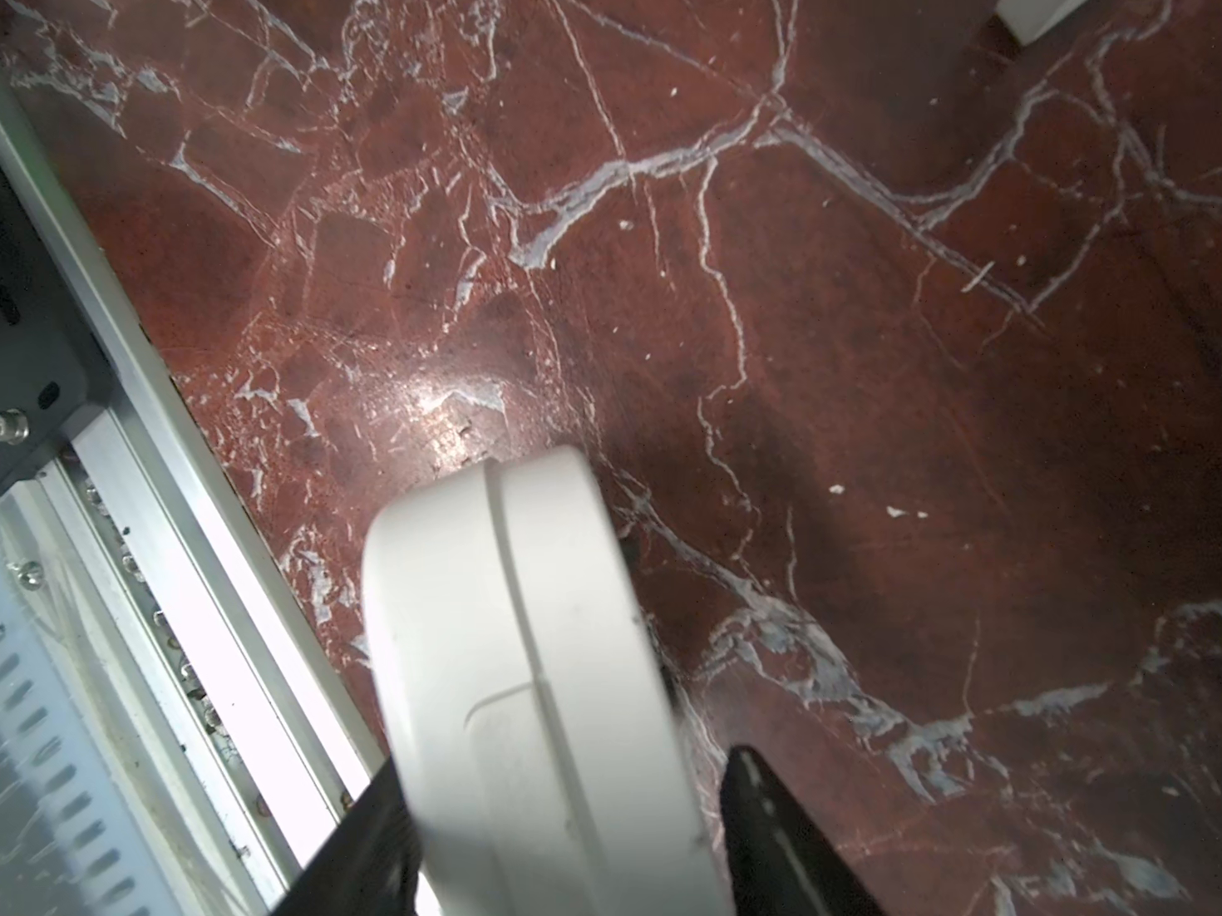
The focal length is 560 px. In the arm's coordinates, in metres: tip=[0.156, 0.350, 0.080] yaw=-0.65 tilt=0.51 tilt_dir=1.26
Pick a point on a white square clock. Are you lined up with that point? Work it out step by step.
White square clock: pixel (527, 637)
Where the gripper would land: (572, 774)
Offset right in the picture ≈ -0.003 m
Offset up in the picture ≈ 0.027 m
Picture right, in the arm's axes = (cos(yaw), sin(yaw)) = (cos(-0.65), sin(-0.65)) = (0.796, -0.605)
Picture up, in the arm's axes = (-sin(yaw), cos(yaw)) = (0.605, 0.796)
Move = offset right × picture right + offset up × picture up = -0.003 × (0.796, -0.605) + 0.027 × (0.605, 0.796) = (0.014, 0.023) m
New position = tip + move = (0.156, 0.350) + (0.014, 0.023) = (0.170, 0.373) m
Length of the move = √(0.014² + 0.023²) = 0.027 m
Lined up (within 0.02 m)? 0.027 ≥ 0.02, so no
